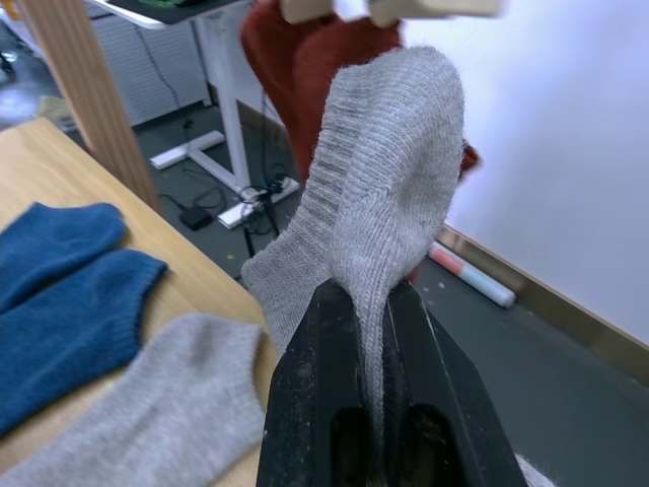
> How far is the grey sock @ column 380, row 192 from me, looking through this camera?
Around 87mm
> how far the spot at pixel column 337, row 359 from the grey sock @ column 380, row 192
Around 39mm
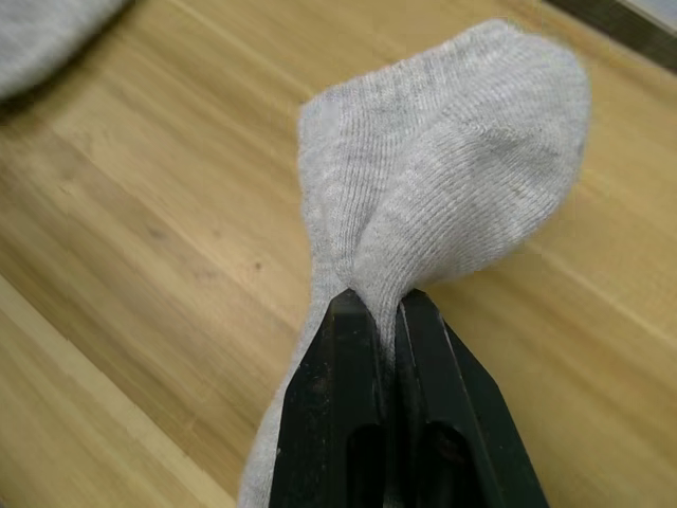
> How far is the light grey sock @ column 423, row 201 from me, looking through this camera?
Around 84mm
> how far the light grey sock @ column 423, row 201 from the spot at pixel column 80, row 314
Around 151mm
